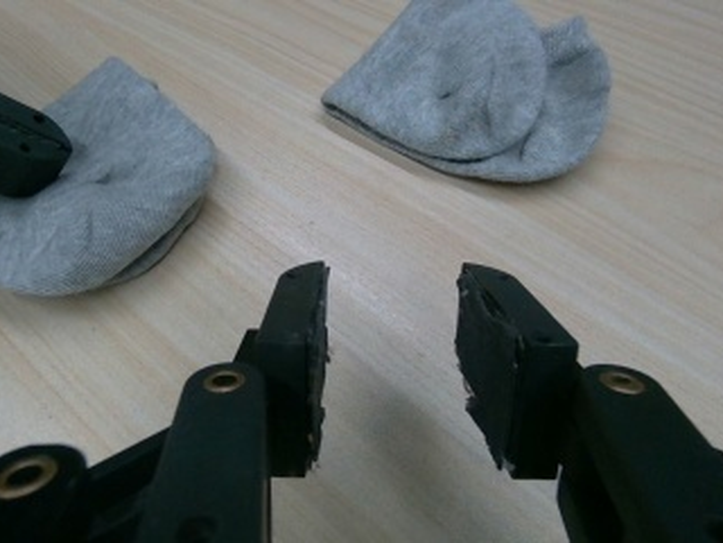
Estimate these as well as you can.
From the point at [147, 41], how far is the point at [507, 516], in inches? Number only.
8.5
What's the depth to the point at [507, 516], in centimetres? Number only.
11.3
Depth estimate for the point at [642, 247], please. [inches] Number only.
6.0
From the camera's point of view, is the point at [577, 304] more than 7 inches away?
No.
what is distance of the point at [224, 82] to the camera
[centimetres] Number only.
19.0
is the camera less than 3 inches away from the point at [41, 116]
No.
